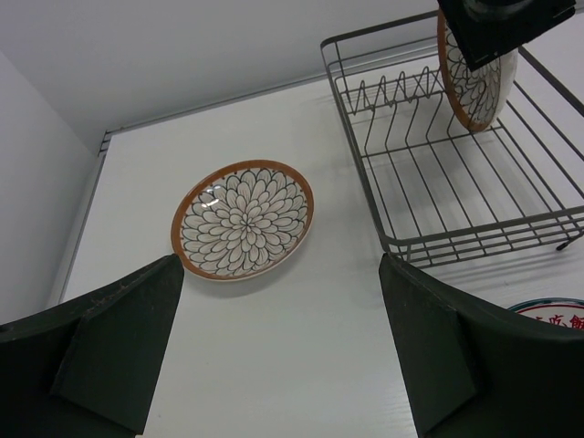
Query: In gripper-forward terms, how far away is the round petal-patterned plate at [246, 216] from the tips? I need it in cm.
Result: Roughly 25.9 cm ahead of the tips.
Query: left shift needed to align gripper with the round petal-patterned plate at [246, 216]? Answer yes or no.
Result: Yes
